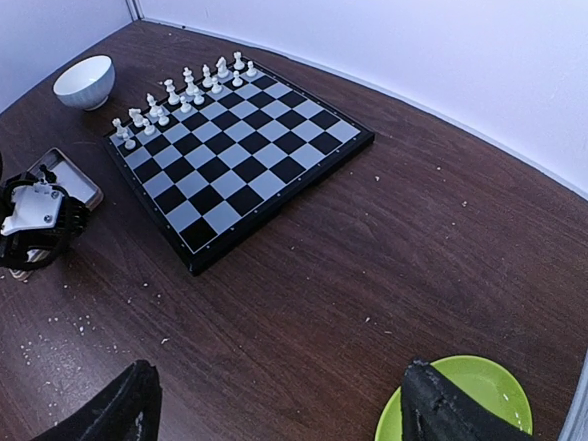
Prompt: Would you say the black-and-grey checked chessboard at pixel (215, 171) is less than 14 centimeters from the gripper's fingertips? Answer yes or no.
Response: no

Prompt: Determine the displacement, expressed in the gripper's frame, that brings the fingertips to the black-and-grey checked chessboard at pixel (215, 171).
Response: left 7.1 centimeters, down 4.4 centimeters, forward 31.7 centimeters

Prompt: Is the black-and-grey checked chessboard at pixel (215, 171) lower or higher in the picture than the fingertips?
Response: higher

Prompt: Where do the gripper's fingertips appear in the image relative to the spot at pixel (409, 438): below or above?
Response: above

